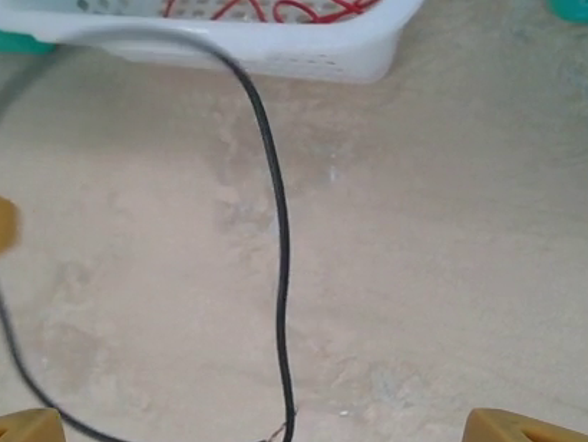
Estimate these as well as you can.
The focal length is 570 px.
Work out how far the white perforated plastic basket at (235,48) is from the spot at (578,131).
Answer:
Approximately 17.9 cm.
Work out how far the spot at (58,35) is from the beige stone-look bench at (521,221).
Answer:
Approximately 25.8 cm.
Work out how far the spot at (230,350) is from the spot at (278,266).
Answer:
Approximately 5.6 cm.
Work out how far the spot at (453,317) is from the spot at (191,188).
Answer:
Approximately 17.7 cm.
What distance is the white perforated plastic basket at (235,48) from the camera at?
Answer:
25.0 cm from the camera.
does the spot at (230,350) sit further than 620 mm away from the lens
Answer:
no
